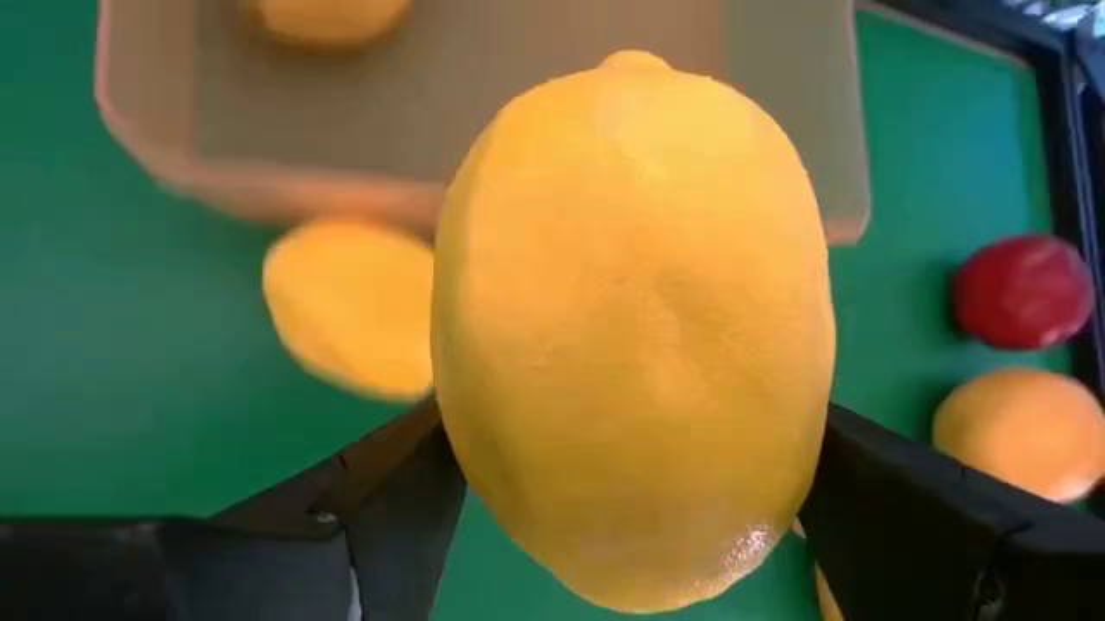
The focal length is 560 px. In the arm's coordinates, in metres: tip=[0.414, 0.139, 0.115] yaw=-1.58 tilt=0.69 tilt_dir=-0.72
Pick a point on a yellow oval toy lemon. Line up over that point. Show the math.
Yellow oval toy lemon: at (637, 328)
Where the gripper would land: (609, 413)
Offset right in the image ≈ -0.018 m (as if seen from straight overhead; perspective puts the point's pixel right of the landing spot)
Offset up in the image ≈ 0.012 m
Image right, in the arm's axes = (cos(yaw), sin(yaw)) = (cos(-1.58), sin(-1.58)) = (-0.009, -1.000)
Image up, in the arm's axes = (-sin(yaw), cos(yaw)) = (1.000, -0.009)
Move = offset right × image right + offset up × image up = -0.018 × (-0.009, -1.000) + 0.012 × (1.000, -0.009) = (0.012, 0.018) m
New position = tip + move = (0.414, 0.139) + (0.012, 0.018) = (0.426, 0.157) m
Length of the move = √(0.012² + 0.018²) = 0.022 m
Lined up to begin with (within 0.02 m)? 0.022 ≥ 0.02, so no
